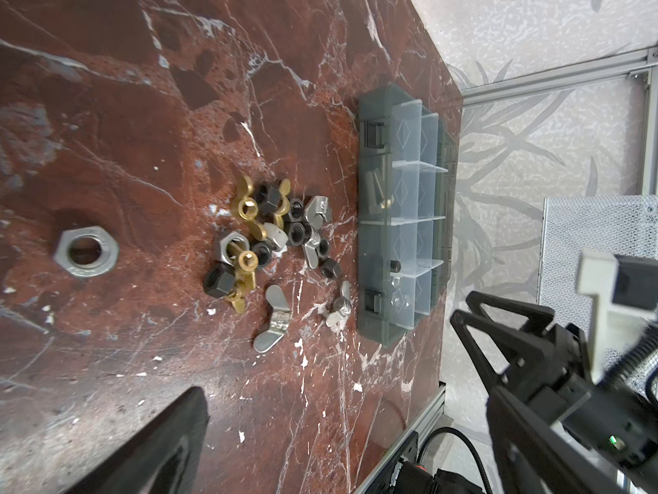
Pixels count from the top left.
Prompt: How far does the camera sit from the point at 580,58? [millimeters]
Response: 549

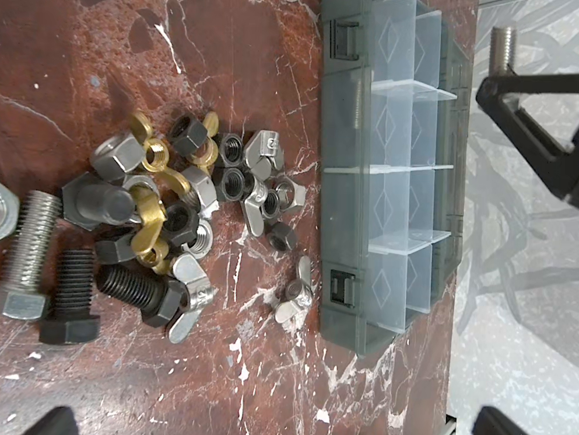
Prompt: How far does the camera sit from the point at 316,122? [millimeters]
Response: 342

